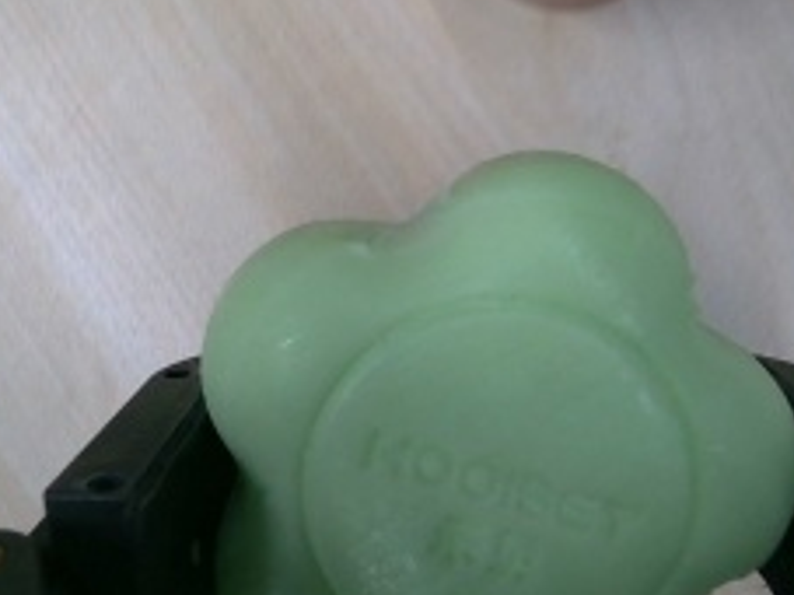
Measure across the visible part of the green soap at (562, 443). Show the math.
True span ≈ 5.9 cm
Edges: (221, 563), (765, 372)
Span in pixels = √((765 − 221)² + (563 − 372)²) = 577 px
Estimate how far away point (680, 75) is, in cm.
14.1
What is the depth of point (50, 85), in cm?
14.6
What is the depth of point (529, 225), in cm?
6.9
